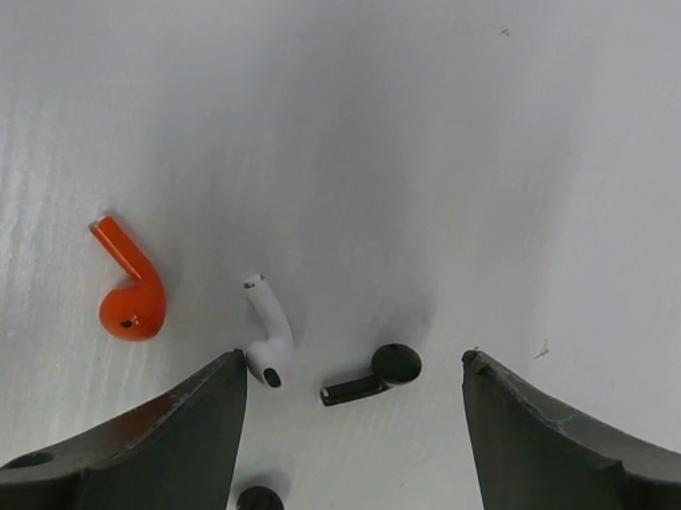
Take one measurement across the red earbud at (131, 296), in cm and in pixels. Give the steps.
True span ≈ 2.8 cm
Endpoints: (124, 229), (136, 341)
Span in pixels = √((136 − 124)² + (341 − 229)²) = 113 px
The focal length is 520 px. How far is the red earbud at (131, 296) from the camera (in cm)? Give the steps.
Distance = focal length × true span ÷ span in pixels = 520 × 2.8 ÷ 113 = 12.9 cm
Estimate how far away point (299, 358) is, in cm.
15.9
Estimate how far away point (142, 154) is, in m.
0.129
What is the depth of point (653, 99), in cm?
17.6
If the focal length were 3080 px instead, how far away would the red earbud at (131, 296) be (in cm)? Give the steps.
Distance = focal length × true span ÷ span in pixels = 3080 × 2.8 ÷ 113 = 76.3 cm
